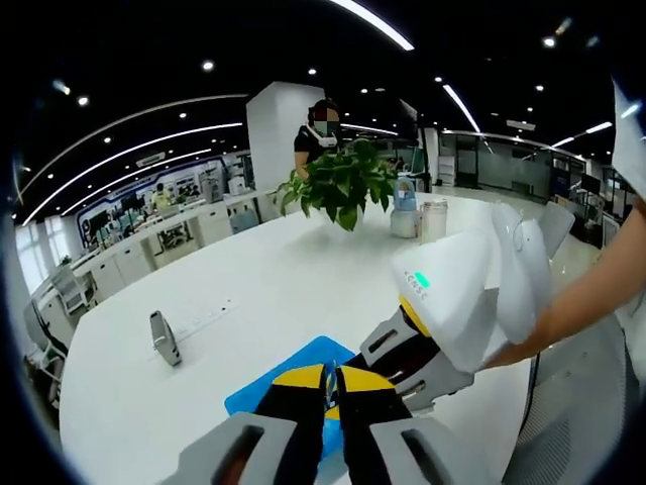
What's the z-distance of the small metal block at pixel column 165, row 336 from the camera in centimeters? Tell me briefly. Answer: 26.9 cm, roughly.
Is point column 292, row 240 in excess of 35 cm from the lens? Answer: Yes
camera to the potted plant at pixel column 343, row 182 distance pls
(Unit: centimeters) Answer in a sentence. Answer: That's 55.1 cm.
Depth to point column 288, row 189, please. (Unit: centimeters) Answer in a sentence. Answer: Point column 288, row 189 sits about 65.1 cm away.
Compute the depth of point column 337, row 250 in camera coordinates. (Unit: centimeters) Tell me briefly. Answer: Depth: 66.9 cm.
